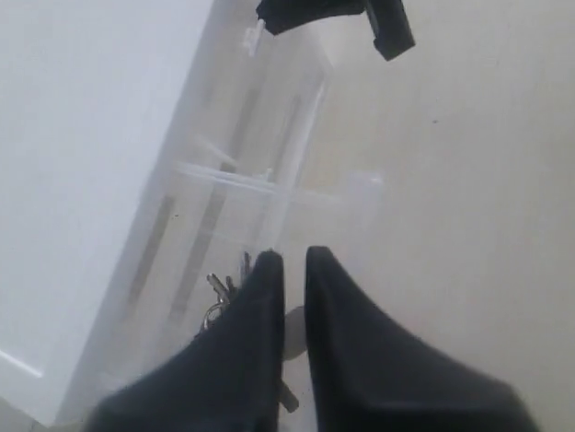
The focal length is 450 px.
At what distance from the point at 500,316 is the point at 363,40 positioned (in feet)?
1.073

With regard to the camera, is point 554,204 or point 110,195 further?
point 554,204

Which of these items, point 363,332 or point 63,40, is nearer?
point 363,332

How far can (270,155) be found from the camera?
0.446 m

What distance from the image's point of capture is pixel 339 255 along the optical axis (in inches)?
17.92

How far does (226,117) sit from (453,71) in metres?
0.262

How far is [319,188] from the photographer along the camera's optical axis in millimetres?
485

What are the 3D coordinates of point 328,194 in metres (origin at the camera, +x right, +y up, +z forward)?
(0.044, 0.023, 0.479)

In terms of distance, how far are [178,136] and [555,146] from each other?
0.337 m

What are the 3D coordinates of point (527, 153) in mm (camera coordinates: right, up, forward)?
(221, 58, 419)

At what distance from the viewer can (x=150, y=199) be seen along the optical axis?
0.271 m

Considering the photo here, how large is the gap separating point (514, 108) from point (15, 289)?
0.439 metres

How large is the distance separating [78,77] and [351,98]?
0.952 feet

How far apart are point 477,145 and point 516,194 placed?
6.0cm

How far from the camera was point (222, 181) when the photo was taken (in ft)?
1.213

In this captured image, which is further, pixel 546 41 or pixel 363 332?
pixel 546 41

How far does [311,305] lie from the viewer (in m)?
0.092

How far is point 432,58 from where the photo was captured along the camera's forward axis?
481 mm

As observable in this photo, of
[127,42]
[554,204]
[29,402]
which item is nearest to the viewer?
[29,402]

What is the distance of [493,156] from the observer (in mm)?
430

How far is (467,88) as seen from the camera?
457mm

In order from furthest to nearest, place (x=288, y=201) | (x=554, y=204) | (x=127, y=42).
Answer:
1. (x=288, y=201)
2. (x=554, y=204)
3. (x=127, y=42)

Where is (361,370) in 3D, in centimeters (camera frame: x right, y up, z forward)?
(1.1, -2.2, 6.6)
